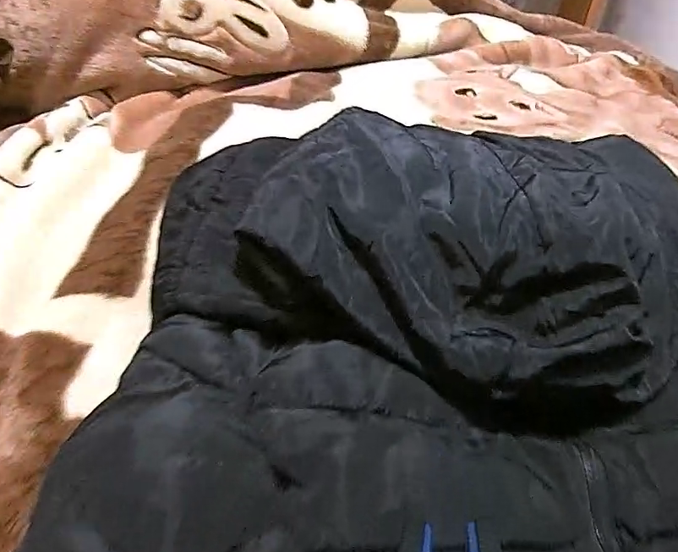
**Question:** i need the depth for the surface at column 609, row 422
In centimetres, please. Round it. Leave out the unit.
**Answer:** 24

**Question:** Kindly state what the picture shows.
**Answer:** The picture shows a dark hooded jacket lying on a soft, patterned blanket.

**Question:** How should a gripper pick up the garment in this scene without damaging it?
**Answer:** Pinch a fabric fold gently and lift slowly.

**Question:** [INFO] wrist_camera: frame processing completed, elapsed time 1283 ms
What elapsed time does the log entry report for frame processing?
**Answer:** 1283 ms

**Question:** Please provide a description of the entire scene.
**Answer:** A dark, padded jacket with a hood lies spread out on a plush blanket patterned in brown, cream and pinkish tones. The blanket bears cartoon-like faces and is rumpled towards the back. Two blue prongs are visible at the bottom edge of the view.

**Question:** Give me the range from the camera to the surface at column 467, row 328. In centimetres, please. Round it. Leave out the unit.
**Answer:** 26

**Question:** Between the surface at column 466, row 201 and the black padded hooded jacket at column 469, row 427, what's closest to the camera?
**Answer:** black padded hooded jacket at column 469, row 427

